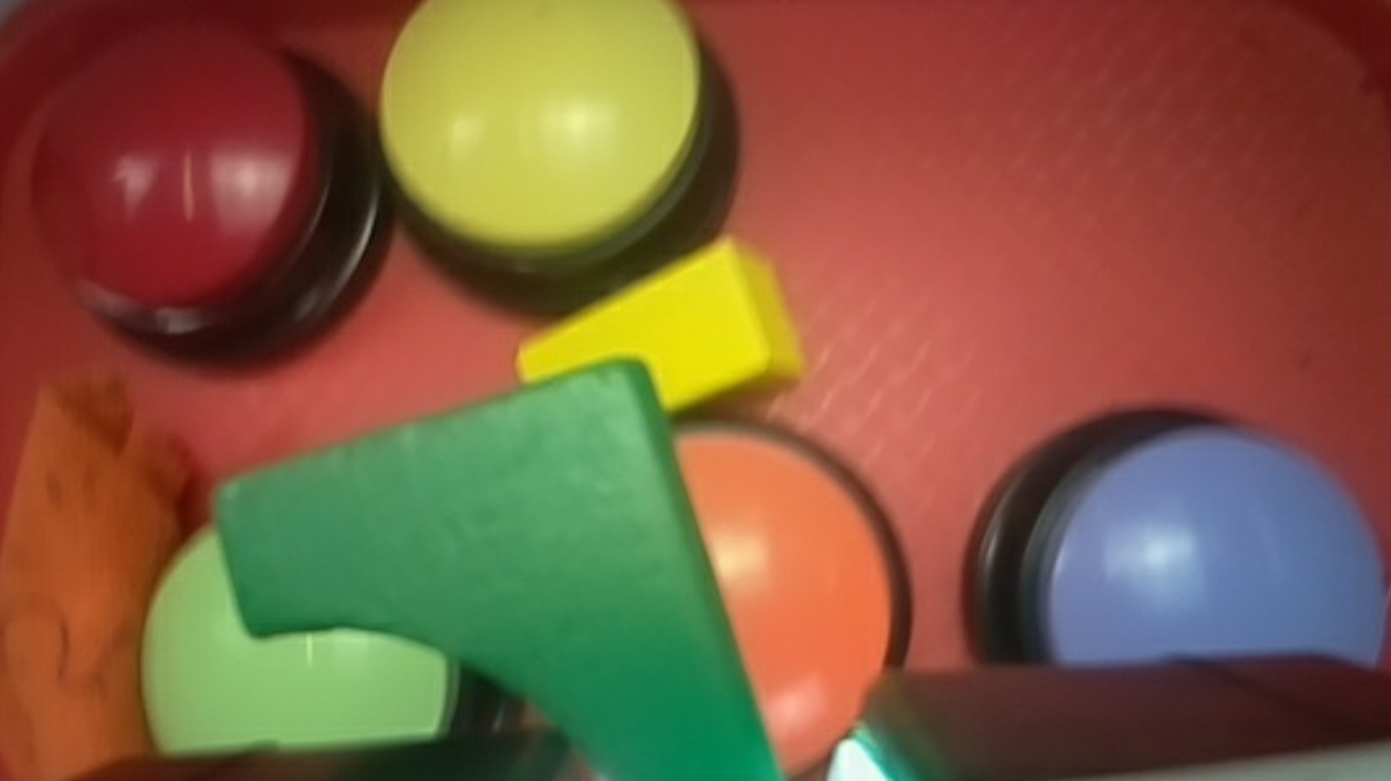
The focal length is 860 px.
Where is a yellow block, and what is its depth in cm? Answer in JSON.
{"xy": [709, 328], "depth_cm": 18.5}
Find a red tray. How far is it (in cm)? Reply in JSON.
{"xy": [1086, 154], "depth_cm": 20.8}
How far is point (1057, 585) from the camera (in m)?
0.168
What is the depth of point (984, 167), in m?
0.208
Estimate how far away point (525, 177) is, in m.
0.180
